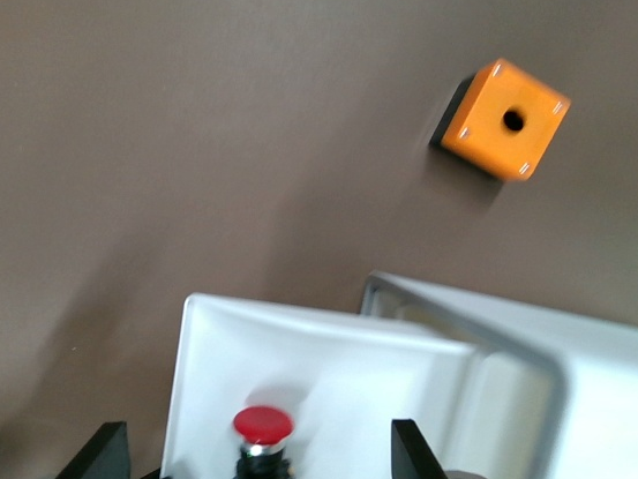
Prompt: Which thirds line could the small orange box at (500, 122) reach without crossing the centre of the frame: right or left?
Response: Right.

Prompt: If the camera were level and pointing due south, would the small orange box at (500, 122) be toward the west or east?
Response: West.

